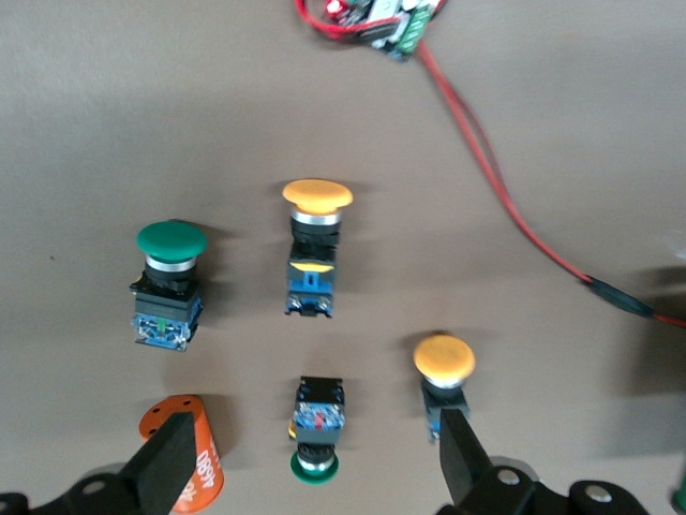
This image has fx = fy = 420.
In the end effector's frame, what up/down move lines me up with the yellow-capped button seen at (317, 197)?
Up by 9 cm.
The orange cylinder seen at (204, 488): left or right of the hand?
Left.
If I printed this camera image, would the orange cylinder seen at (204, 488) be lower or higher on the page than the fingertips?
Lower.
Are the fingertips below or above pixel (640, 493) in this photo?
Above.
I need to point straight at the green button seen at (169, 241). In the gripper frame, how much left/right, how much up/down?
Left by 9 cm; up by 7 cm.
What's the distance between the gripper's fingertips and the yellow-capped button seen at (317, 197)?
Around 12 cm.
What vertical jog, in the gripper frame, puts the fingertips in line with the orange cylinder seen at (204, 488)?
Down by 12 cm.
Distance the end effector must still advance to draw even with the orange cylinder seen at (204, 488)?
Around 14 cm.
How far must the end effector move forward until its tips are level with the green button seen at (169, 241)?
Around 8 cm.
